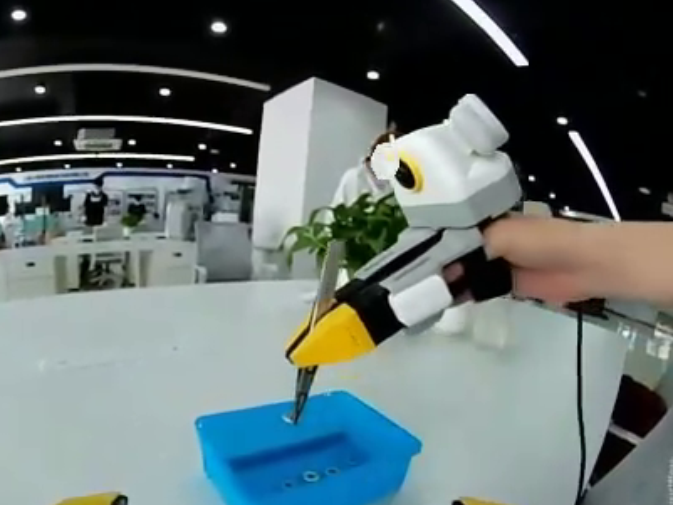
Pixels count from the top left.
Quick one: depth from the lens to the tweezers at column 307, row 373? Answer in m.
Roughly 0.208 meters.
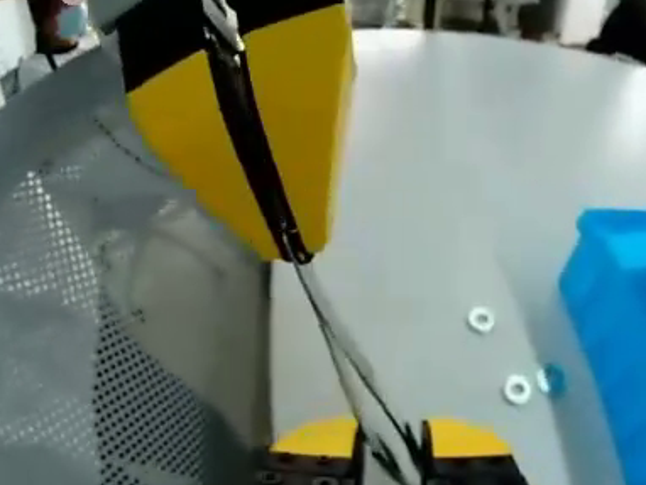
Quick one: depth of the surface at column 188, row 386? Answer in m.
Roughly 0.163 meters.
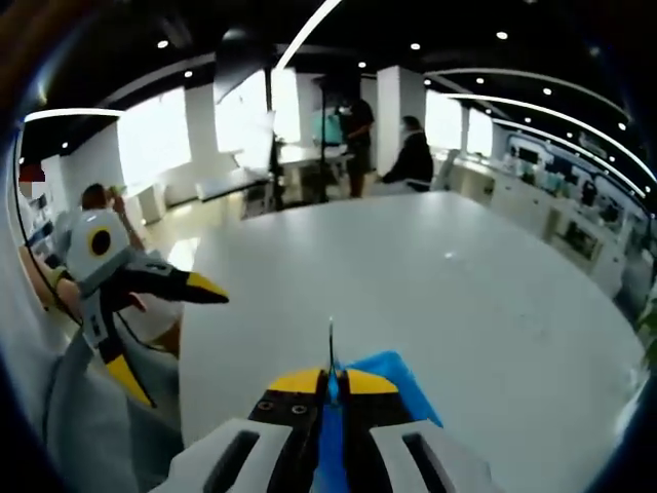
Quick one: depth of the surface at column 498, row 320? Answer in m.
Roughly 0.304 meters.
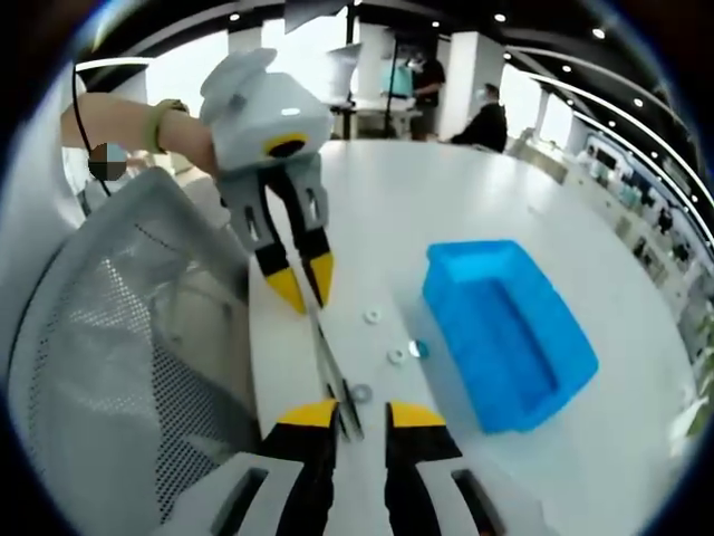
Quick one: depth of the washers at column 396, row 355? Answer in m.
Roughly 0.188 meters.
